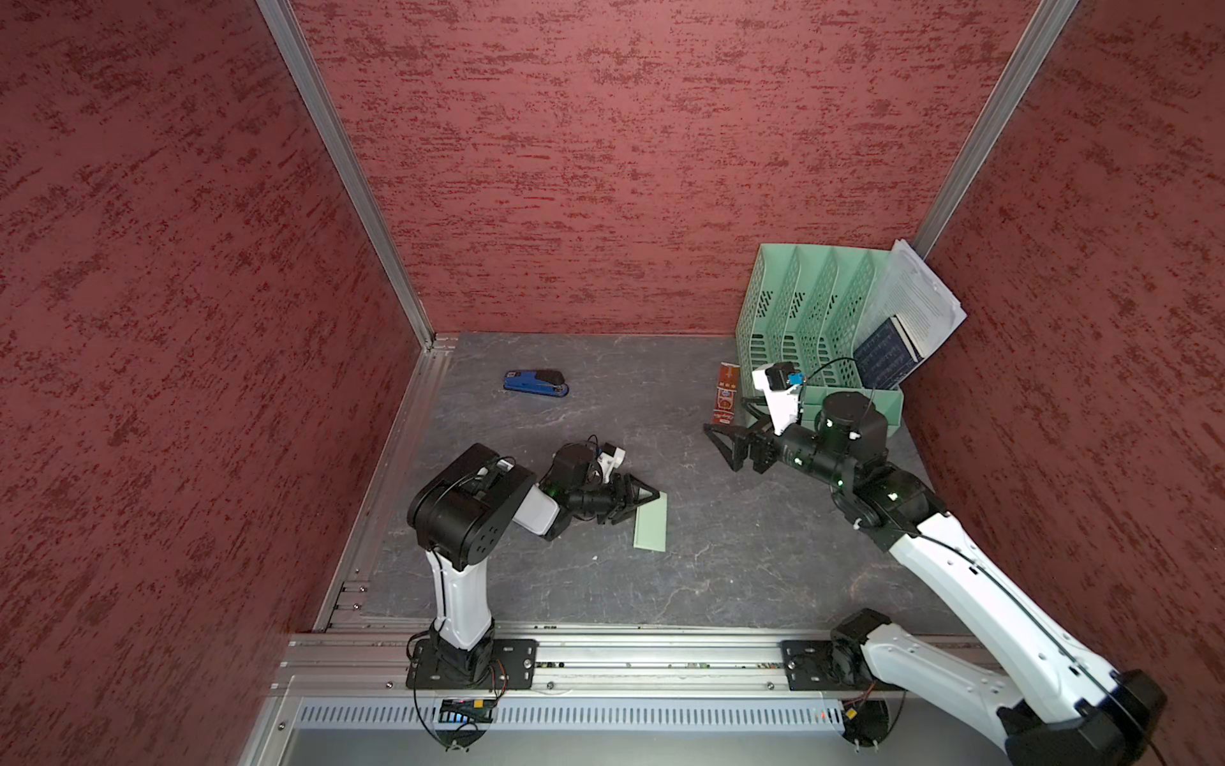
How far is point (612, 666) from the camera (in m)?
0.768
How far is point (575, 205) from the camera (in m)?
0.978
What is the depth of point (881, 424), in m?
0.515
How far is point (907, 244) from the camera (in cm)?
100.6
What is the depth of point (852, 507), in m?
0.525
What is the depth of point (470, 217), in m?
1.000
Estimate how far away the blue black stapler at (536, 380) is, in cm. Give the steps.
Physical span ≈ 15.4 cm
Opposite edges: (504, 376), (568, 385)
Apparent span = √((568 − 504)² + (385 − 376)²) = 65 px
Focal length ≈ 460 px
Distance from the camera = focal length × physical span ÷ apparent span = 460 × 15.4 ÷ 65 = 109.0 cm
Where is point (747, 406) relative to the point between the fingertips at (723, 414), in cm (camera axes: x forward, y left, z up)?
2.1, -4.3, 1.1
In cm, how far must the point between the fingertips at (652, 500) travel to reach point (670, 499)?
5.0
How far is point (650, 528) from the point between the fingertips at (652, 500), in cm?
5.5
